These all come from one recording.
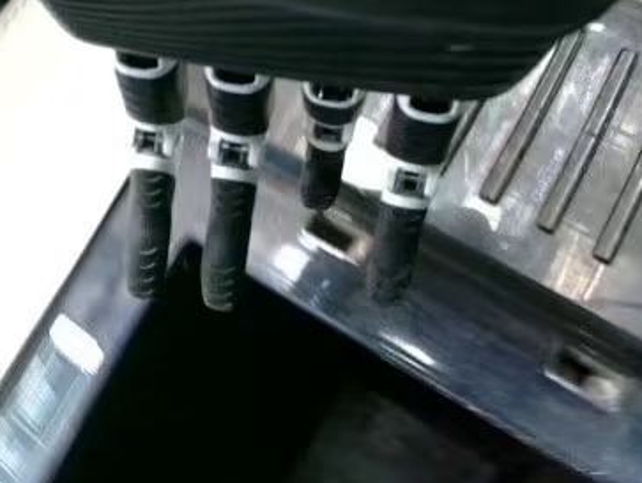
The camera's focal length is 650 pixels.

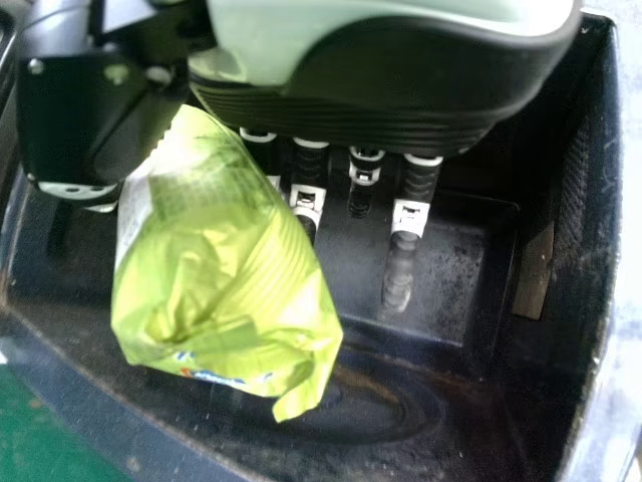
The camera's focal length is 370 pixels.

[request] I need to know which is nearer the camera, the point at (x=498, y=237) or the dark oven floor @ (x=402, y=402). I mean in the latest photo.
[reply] Between the point at (x=498, y=237) and the dark oven floor @ (x=402, y=402), the one more in the foreground is the dark oven floor @ (x=402, y=402).
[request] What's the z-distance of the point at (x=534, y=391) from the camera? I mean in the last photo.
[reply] The image puts the point at (x=534, y=391) at a depth of 14.7 centimeters.
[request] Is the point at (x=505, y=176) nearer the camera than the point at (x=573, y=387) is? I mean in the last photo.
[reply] no
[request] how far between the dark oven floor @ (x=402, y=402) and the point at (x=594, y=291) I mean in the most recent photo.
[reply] Taking depth into account, the dark oven floor @ (x=402, y=402) and the point at (x=594, y=291) are 18.7 centimeters apart.
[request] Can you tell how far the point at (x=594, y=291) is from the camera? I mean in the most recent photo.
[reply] Seen from the camera, the point at (x=594, y=291) lies at a depth of 10.1 centimeters.
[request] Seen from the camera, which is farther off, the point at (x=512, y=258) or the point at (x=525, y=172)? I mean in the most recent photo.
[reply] Given the point at (x=512, y=258) and the point at (x=525, y=172), the farther one from the lens is the point at (x=512, y=258).
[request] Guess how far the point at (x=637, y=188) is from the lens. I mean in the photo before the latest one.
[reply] The distance between the lens and the point at (x=637, y=188) is 17.2 centimeters.
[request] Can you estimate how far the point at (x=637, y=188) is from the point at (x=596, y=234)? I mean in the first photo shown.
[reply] The real-world distance between the point at (x=596, y=234) and the point at (x=637, y=188) is approximately 1.8 centimeters.
